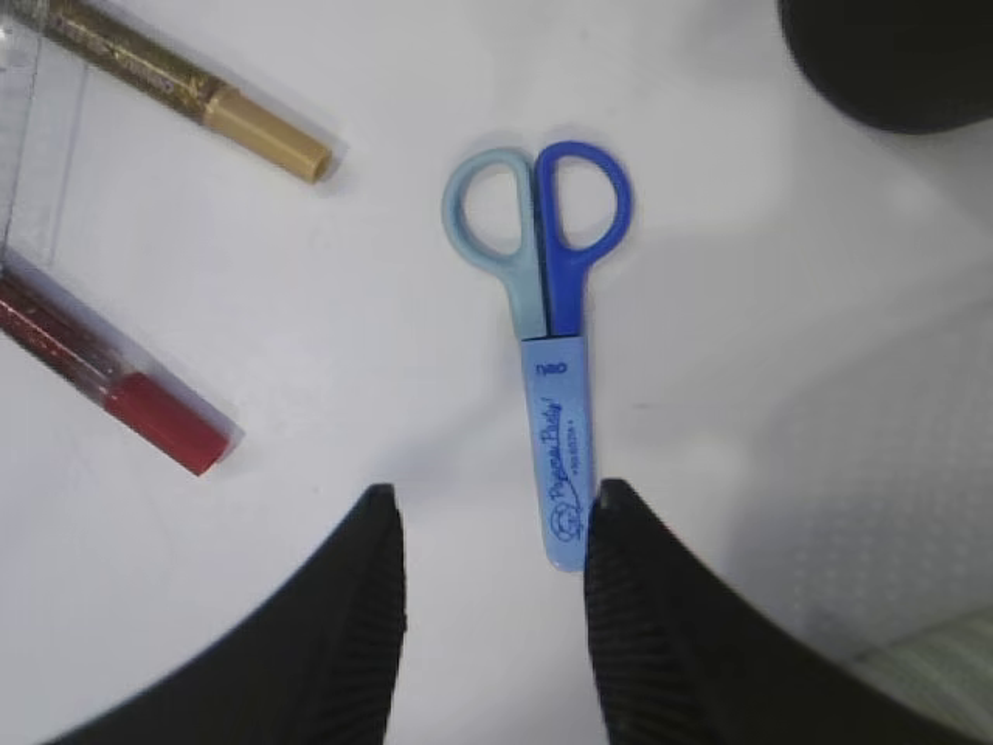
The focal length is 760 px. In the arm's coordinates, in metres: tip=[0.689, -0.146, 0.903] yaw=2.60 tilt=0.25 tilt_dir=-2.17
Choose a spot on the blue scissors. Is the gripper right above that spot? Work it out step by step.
Blue scissors: at (546, 348)
Spot straight below the gripper: (480, 369)
Gap right in the picture ≈ 0.019 m
Gap up in the picture ≈ 0.007 m
Picture right, in the arm's axes = (cos(yaw), sin(yaw)) = (cos(2.60), sin(2.60)) = (-0.857, 0.516)
Picture up, in the arm's axes = (-sin(yaw), cos(yaw)) = (-0.516, -0.857)
Move = gap right × picture right + gap up × picture up = 0.019 × (-0.857, 0.516) + 0.007 × (-0.516, -0.857) = (-0.020, 0.004) m
New position = tip + move = (0.689, -0.146) + (-0.020, 0.004) = (0.669, -0.142) m
Distance to move = √((-0.020)² + 0.004²) = 0.02040 m
Lined up (within 0.02 m)? 0.02040 ≥ 0.02, so no
